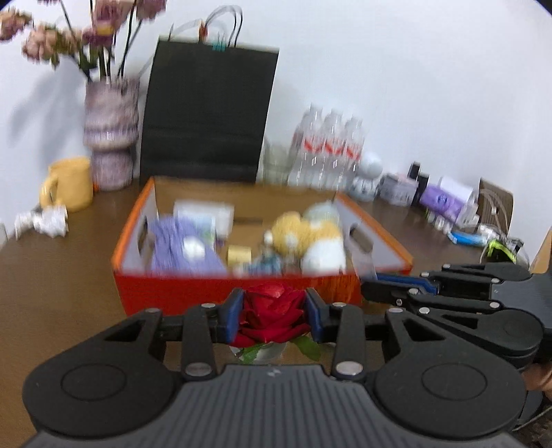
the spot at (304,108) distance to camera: 62 centimeters
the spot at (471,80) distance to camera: 67 centimeters
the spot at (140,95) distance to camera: 48 centimeters
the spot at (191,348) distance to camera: 7 centimeters
